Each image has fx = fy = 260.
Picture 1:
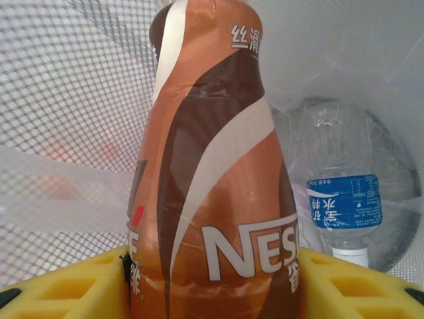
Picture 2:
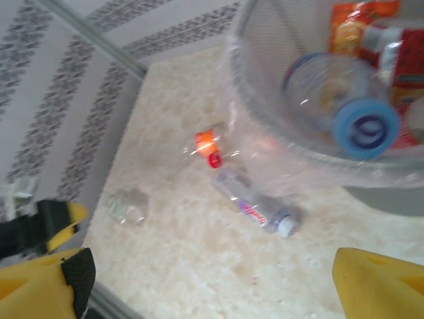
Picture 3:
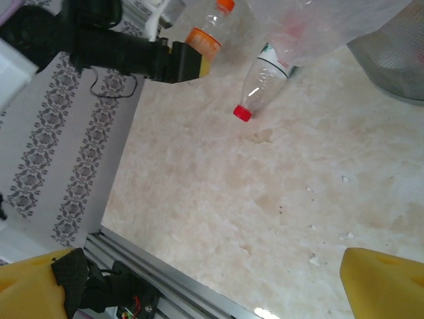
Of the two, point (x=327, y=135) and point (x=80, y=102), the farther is point (x=80, y=102).
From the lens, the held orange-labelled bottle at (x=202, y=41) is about 43 centimetres away.
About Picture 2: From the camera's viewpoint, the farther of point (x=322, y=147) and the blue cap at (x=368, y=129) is point (x=322, y=147).
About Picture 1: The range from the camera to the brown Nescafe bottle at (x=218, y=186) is 6 centimetres.
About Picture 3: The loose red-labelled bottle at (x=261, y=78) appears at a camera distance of 44 centimetres.
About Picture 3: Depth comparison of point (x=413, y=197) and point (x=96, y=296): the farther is point (x=96, y=296).
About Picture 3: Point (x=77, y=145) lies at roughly 79 centimetres from the camera.
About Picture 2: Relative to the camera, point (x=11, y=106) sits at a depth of 68 centimetres.
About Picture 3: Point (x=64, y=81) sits 75 centimetres from the camera.
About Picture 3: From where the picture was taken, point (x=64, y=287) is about 8 centimetres away.
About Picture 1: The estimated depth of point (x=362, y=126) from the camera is 24 centimetres.
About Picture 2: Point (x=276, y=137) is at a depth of 19 centimetres.
